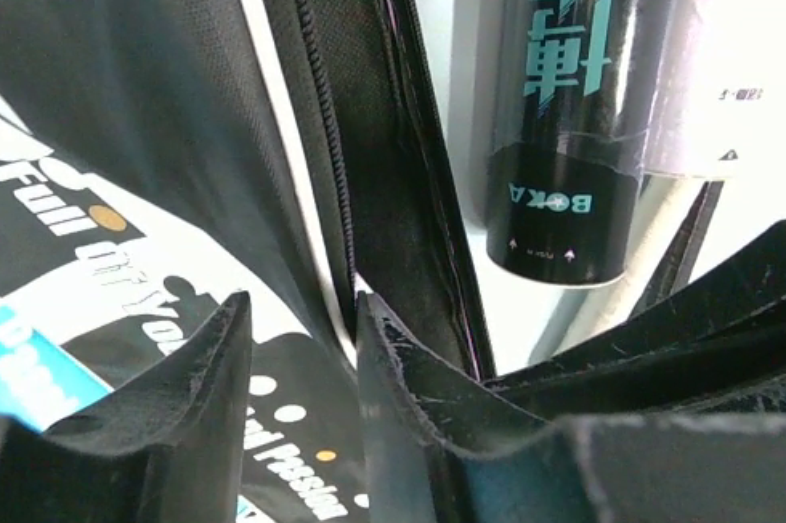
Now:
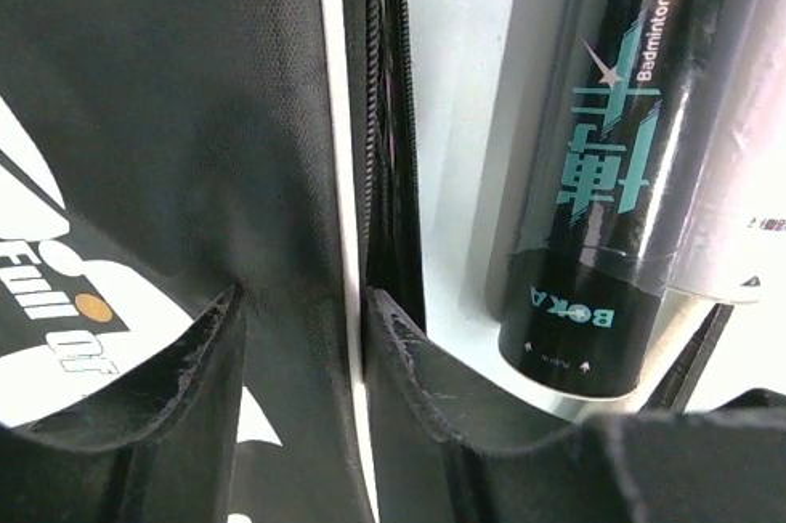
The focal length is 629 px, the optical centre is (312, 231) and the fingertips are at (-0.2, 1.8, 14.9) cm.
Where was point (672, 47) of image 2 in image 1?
out of view
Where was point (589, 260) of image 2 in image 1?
[561, 147]
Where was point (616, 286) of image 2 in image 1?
[591, 170]
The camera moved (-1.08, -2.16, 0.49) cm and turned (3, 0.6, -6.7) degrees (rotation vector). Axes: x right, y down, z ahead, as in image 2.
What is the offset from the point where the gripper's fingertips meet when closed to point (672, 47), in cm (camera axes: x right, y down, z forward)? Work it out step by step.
In image 1: out of view, so can't triangulate
Depth ≈ 23.1 cm
Right of the camera ≈ 13.4 cm
Down from the camera ≈ -6.8 cm
Offset = (right, down, depth) - fingertips = (13.4, -6.8, 23.1) - (-0.2, 1.8, 14.9) = (13.6, -8.6, 8.2) cm
Between the fingers? no
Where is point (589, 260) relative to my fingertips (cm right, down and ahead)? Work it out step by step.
In image 1: (561, 147)
Lens distortion: small
With the camera's turn undone = (561, 147) rotated by (-3, -0.6, 6.7) degrees = (558, 209)
Disparity in y = 209 - 260 = -51 px
Pixels from centre = 209 - 231 = -22 px
Depth = (focal length × move down - pixels from centre × move ahead) / disparity = (629 × (-2.16) - (-22) × 0.49) / (-51) = (-1358.64 - (-10.78)) / (-51) = -1347.86 / (-51) = 26.4 cm
Right of the camera = (x - centre x) × depth / focal length = (589 - 312) × 26.4 / 629 = 11.6 cm
Down from the camera = (y - centre y) × depth / focal length = (260 - 231) × 26.4 / 629 = 1.2 cm
Offset = (right, down, depth) - fingertips = (11.6, 1.2, 26.4) - (-0.2, 1.8, 14.9) = (11.8, -0.6, 11.5) cm
Between the fingers? no
